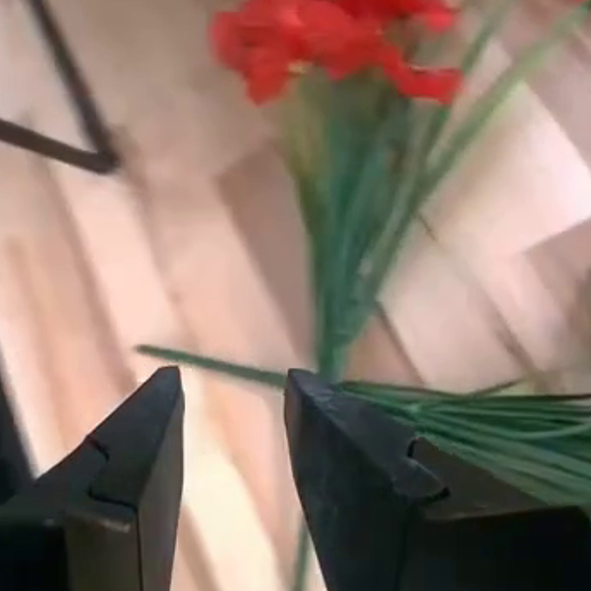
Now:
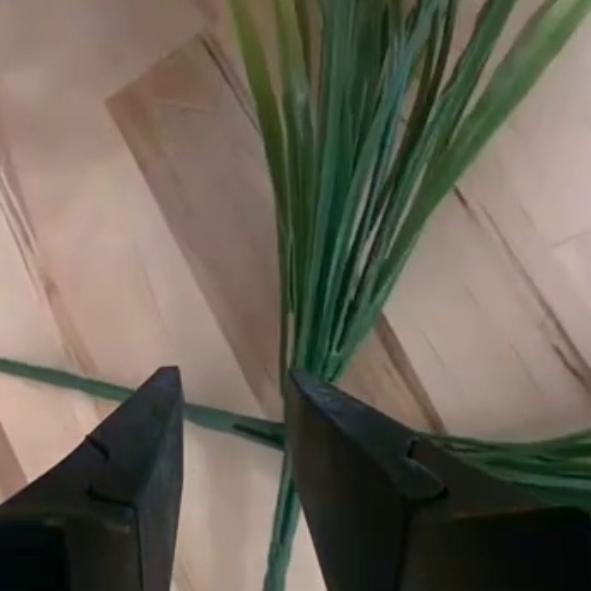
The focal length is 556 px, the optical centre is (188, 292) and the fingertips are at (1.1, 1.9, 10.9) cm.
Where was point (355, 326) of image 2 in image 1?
[359, 314]
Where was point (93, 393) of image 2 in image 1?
[199, 364]
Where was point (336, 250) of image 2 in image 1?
[342, 263]
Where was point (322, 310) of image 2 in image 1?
[337, 303]
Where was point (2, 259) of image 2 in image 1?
[146, 280]
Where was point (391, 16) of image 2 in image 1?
[373, 137]
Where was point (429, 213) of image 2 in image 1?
[402, 234]
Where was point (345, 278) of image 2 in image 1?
[349, 281]
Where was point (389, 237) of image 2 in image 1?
[379, 253]
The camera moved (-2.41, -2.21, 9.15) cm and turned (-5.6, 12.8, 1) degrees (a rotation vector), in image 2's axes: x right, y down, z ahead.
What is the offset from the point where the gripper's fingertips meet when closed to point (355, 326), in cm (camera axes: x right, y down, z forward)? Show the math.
Match in image 1: (359, 314)
Lens distortion: small
Corrected for the turn = (359, 314) rotated by (5.6, -12.8, -1) degrees = (230, 258)
Shift in x = 230 - 355 = -125 px
Pixels from centre = 230 - 188 = 42 px
Depth = (focal length * move right - pixels from centre * move ahead) / shift = (556 * (-2.41) - 42 * 9.15) / (-125) = (-1339.96 - 384.3) / (-125) = -1724.26 / (-125) = 13.8 cm
Right of the camera = (x - centre x) * depth / focal length = (355 - 188) * 13.8 / 556 = 4.1 cm
Down from the camera = (y - centre y) * depth / focal length = (326 - 292) * 13.8 / 556 = 0.8 cm
Offset = (right, down, depth) - fingertips = (4.1, 0.8, 13.8) - (1.1, 1.9, 10.9) = (3.0, -1.1, 2.9) cm
Between the fingers? no
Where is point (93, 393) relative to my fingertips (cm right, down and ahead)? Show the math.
Match in image 1: (199, 364)
Lens distortion: small
Corrected for the turn = (199, 364) rotated by (5.6, -12.8, -1) degrees = (74, 311)
Shift in y = 311 - 393 = -82 px
Pixels from centre = 311 - 292 = 19 px
Depth = (focal length * move down - pixels from centre * move ahead) / shift = (556 * (-2.21) - 19 * 9.15) / (-82) = (-1228.76 - 173.85) / (-82) = -1402.61 / (-82) = 17.1 cm
Right of the camera = (x - centre x) * depth / focal length = (93 - 188) * 17.1 / 556 = -2.9 cm
Down from the camera = (y - centre y) * depth / focal length = (393 - 292) * 17.1 / 556 = 3.1 cm
Offset = (right, down, depth) - fingertips = (-2.9, 3.1, 17.1) - (1.1, 1.9, 10.9) = (-4.0, 1.2, 6.2) cm
Between the fingers? no
